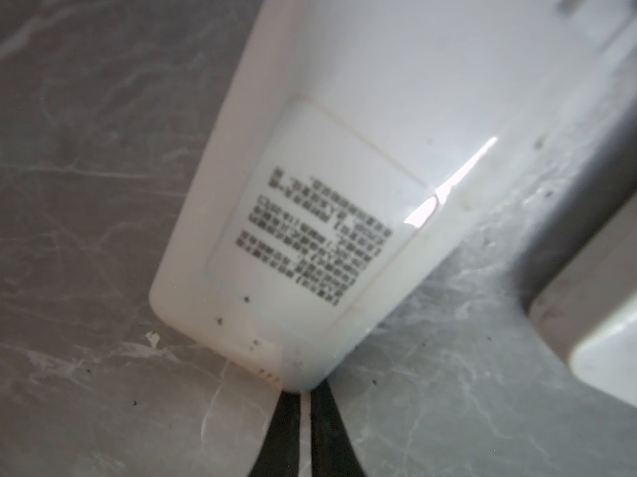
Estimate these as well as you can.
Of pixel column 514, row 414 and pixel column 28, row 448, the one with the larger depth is pixel column 28, row 448.
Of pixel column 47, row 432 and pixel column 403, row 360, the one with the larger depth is pixel column 47, row 432.
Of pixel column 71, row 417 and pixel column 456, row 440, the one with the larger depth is pixel column 71, row 417.
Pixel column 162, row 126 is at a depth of 7 cm.
